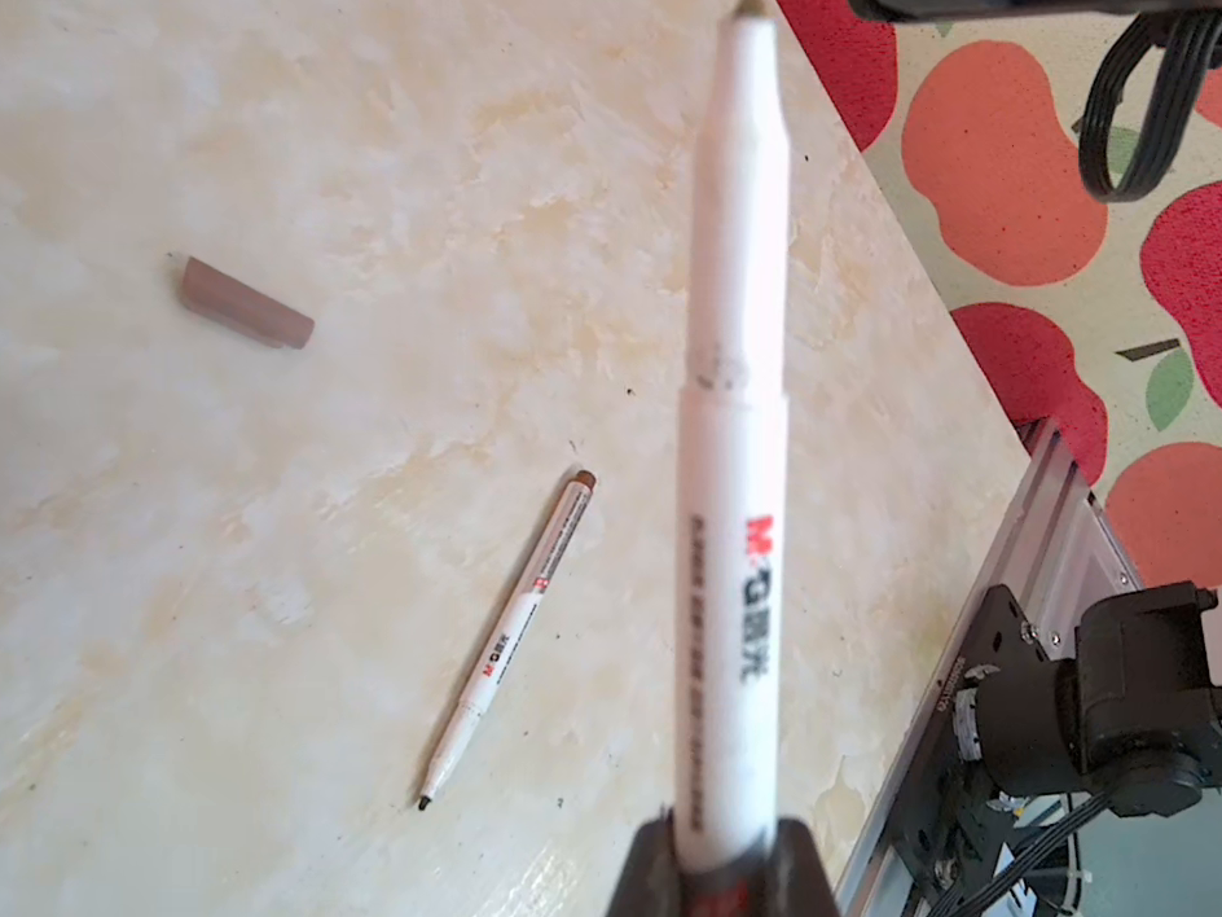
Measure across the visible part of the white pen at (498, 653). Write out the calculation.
True size: about 13.2 cm
Opposite edges: (421, 810), (588, 472)
Size in pixels = sqrt((588 - 421)^2 + (810 - 472)^2) = 377 px
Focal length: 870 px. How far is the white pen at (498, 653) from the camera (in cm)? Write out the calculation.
Distance = focal length * true size / size in pixels = 870 * 13.2 / 377 = 30.5 cm
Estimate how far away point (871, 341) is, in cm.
58.1
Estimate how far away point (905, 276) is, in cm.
65.1
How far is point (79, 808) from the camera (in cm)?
22.2
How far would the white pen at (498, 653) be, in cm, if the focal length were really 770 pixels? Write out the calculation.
Distance = focal length * true size / size in pixels = 770 * 13.2 / 377 = 27.0 cm
